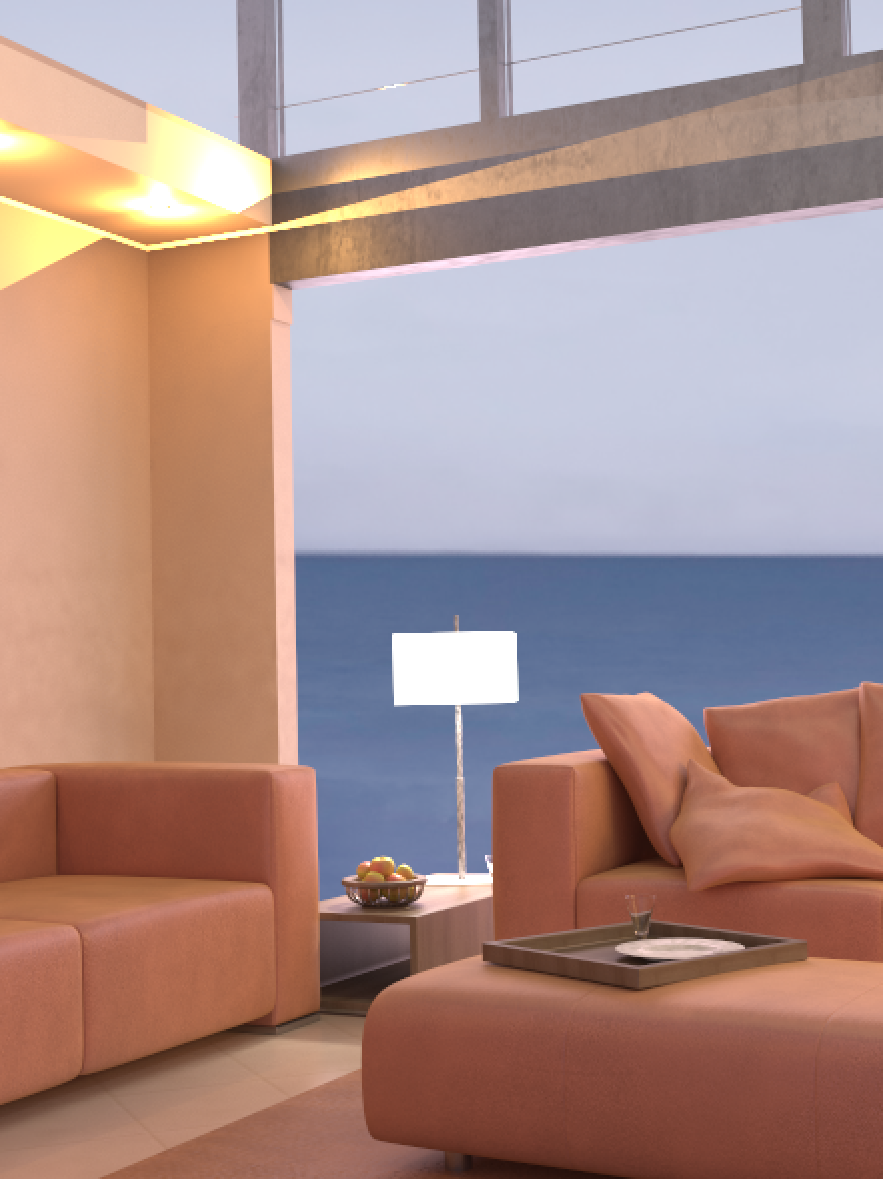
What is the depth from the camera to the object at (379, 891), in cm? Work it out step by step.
Edges: (342, 883), (427, 883)
Physical size across the view: about 23.0 cm
Size in the image = 427 - 342 = 85 px
Focal length: about 1780 px
Depth = focal length * physical size / size in the image = 1780 * 23.0 / 85 = 481.6 cm
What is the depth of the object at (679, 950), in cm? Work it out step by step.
Edges: (616, 952), (745, 946)
Physical size across the view: about 23.8 cm
Size in the image = sqrt((745 - 616)^2 + (952 - 946)^2) = 129 px
Depth = focal length * physical size / size in the image = 1780 * 23.8 / 129 = 328.4 cm
